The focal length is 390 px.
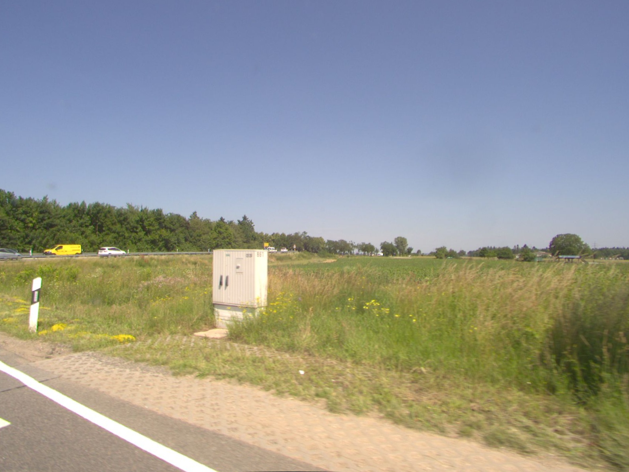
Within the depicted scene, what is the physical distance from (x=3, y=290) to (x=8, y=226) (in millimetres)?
58158

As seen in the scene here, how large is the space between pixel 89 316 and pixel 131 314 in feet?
3.91

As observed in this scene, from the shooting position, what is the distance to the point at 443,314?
6440 mm

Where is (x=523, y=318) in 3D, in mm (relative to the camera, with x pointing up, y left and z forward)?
(-1203, -3151, 6017)

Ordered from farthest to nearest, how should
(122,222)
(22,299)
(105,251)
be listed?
(122,222) > (105,251) > (22,299)

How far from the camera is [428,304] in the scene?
7.59 meters

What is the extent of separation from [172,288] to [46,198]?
236ft

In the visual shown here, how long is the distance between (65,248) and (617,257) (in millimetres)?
67227

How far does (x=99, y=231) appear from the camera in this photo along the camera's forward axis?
249 ft

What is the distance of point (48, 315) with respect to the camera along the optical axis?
816 centimetres

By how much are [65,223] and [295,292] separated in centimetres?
7170

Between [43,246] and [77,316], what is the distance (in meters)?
66.0

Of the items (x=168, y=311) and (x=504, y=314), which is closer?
(x=504, y=314)

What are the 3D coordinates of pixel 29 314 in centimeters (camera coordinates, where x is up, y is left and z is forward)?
(-167, 632, 814)

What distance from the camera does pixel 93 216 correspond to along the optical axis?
74266 mm

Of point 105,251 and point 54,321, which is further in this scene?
point 105,251

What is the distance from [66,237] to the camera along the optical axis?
2548 inches

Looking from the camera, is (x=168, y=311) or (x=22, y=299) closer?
(x=168, y=311)

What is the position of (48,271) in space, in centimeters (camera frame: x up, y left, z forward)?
(-152, 1161, 1614)

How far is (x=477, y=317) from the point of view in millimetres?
6358

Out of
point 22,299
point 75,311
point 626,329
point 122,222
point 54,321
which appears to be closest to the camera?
point 626,329

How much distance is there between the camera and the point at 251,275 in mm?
7414

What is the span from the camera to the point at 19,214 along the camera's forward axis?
61.4 metres
